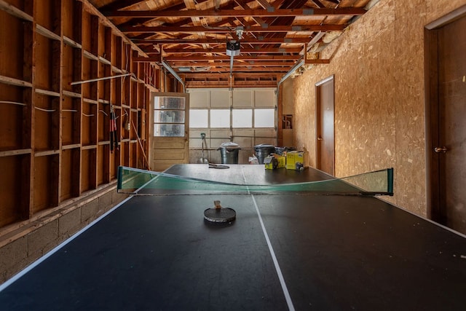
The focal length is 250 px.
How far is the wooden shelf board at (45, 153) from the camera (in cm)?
264.9
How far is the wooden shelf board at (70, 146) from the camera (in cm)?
308.6
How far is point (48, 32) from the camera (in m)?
2.618
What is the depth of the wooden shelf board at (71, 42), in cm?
303.5
